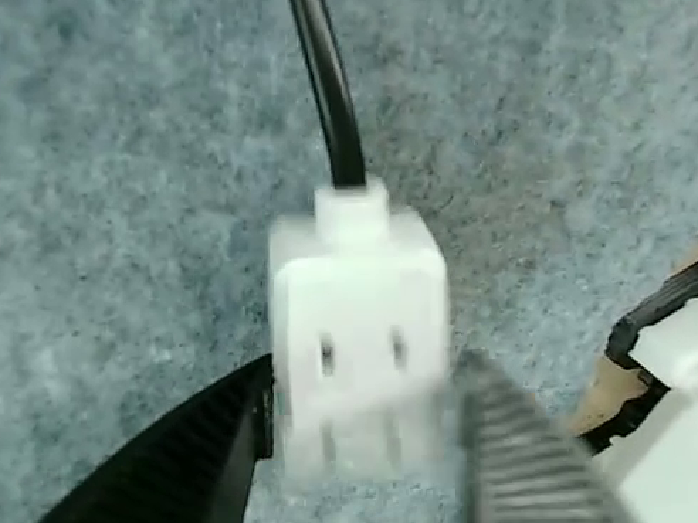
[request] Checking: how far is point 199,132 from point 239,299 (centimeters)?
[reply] 3.6 centimeters
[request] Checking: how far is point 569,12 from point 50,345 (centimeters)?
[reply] 11.3 centimeters
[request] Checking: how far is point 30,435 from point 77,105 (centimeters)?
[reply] 6.8 centimeters
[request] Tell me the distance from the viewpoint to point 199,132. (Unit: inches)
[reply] 4.2 inches
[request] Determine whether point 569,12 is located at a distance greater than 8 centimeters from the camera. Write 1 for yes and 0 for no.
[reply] 1
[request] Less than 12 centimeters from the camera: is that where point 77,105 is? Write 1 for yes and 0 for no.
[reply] 1
